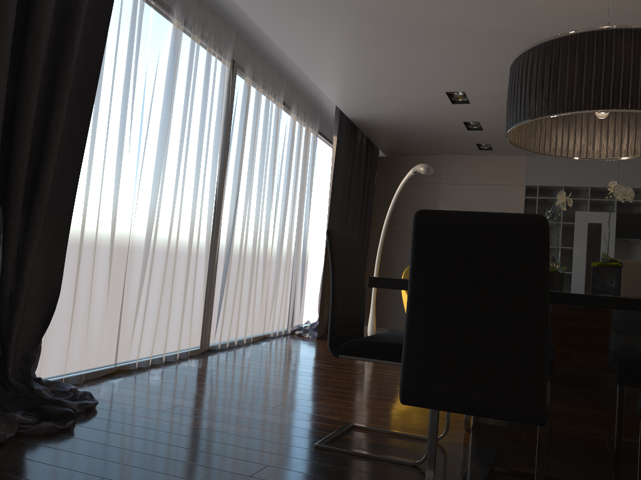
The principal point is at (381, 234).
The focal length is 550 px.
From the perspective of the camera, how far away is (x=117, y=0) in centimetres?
326

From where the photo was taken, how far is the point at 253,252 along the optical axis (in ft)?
17.0

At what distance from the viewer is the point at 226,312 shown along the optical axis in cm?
482

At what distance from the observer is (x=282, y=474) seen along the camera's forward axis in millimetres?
2053

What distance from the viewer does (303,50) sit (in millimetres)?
4410

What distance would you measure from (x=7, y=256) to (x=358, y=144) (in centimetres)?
495

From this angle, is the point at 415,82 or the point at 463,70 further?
the point at 415,82

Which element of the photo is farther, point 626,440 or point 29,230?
point 29,230

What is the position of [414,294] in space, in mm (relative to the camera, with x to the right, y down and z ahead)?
(94, 171, 1576)

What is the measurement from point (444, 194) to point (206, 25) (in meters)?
4.23

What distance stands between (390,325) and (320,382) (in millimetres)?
4105

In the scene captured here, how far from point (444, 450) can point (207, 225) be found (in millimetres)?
2705

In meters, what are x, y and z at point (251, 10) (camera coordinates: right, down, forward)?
(-0.89, -1.54, 3.79)

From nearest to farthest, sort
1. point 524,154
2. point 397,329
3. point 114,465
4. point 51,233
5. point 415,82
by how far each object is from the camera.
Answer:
point 114,465
point 51,233
point 415,82
point 524,154
point 397,329

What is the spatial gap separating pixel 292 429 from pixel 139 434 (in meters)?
0.67

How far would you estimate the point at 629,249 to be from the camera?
7212 mm

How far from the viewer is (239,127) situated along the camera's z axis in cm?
478

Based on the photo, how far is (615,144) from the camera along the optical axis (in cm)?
242

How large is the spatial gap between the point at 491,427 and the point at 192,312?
2.72 m

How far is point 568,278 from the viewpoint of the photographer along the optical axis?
24.3ft

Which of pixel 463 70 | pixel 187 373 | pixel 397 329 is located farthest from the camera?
pixel 397 329

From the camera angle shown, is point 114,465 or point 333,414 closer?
point 114,465

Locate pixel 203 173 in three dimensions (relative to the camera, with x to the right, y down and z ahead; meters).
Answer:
(-1.38, -0.48, 4.28)
